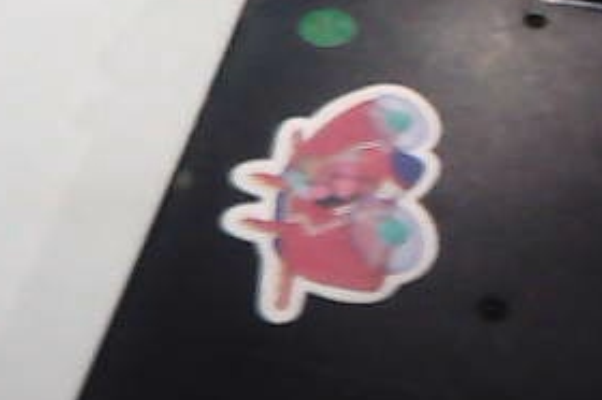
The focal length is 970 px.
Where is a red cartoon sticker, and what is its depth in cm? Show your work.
Location: (336, 222)
Edges: (253, 245), (439, 164)
Apparent span = √((439 − 253)² + (245 − 164)²) = 203 px
True span ≈ 3.5 cm
Depth = focal length × true span ÷ apparent span = 970 × 3.5 ÷ 203 = 16.7 cm
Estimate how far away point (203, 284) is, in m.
0.150
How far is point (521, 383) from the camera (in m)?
0.139
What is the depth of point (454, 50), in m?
0.183
